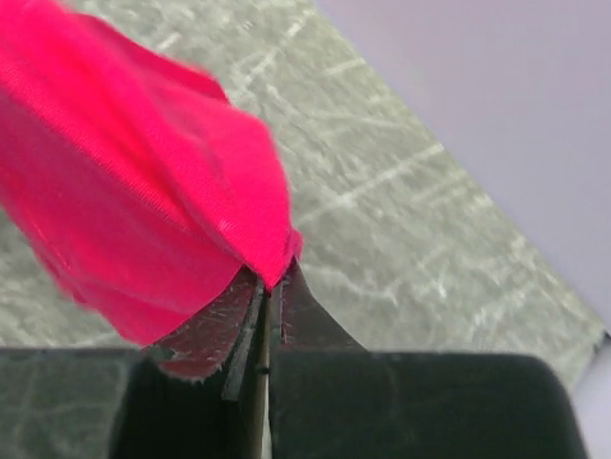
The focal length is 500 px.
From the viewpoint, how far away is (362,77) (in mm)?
629

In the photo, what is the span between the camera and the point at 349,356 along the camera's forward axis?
0.035m

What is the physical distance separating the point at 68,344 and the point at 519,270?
531 mm

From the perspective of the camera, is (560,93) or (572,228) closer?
(560,93)

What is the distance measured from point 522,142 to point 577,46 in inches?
5.42

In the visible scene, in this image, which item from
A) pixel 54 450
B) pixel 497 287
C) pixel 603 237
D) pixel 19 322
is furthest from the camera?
pixel 497 287

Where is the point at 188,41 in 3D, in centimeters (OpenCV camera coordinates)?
(-13.6, -21.9, 56.7)

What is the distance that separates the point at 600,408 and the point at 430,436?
2.375 feet

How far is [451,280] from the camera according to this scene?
0.618m

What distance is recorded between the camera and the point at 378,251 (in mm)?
595

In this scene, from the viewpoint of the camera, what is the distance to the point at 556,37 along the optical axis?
444 millimetres

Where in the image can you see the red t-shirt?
[102, 175]

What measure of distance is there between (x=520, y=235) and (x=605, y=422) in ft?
0.774

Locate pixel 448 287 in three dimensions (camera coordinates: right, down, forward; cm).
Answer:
(17.1, 6.8, 61.5)

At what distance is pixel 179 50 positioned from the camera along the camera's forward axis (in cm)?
56.2

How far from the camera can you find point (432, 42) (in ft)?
1.791

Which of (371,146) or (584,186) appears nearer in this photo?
(584,186)

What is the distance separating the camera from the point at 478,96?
555 millimetres
